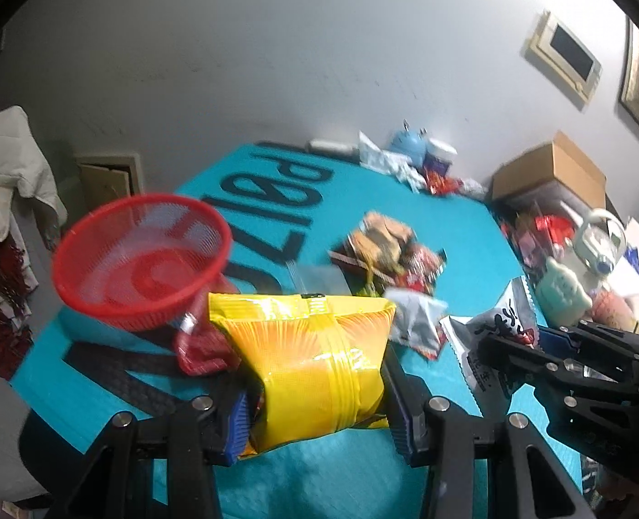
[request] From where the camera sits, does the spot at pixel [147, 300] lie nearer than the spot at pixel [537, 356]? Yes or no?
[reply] no
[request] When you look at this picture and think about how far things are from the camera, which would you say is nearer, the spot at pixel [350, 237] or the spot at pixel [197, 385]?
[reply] The spot at pixel [197, 385] is closest.
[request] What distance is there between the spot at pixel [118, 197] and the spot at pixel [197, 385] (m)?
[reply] Close to 0.925m.
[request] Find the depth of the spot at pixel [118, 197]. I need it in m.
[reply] About 0.793m.
